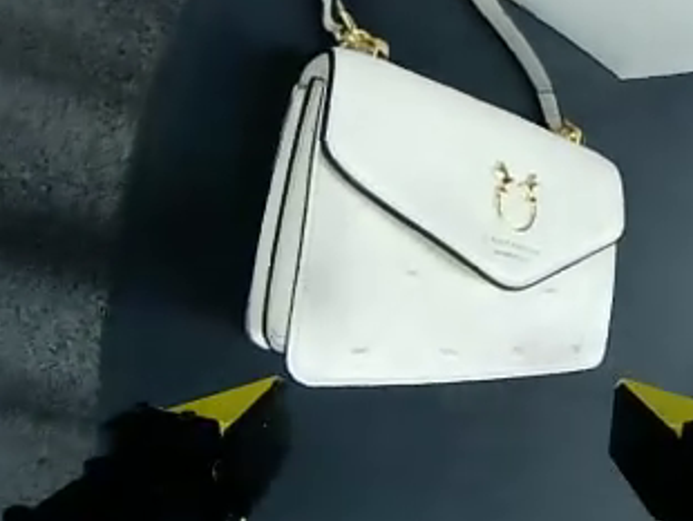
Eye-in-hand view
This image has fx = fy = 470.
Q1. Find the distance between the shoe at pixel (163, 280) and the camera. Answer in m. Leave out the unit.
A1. not in view

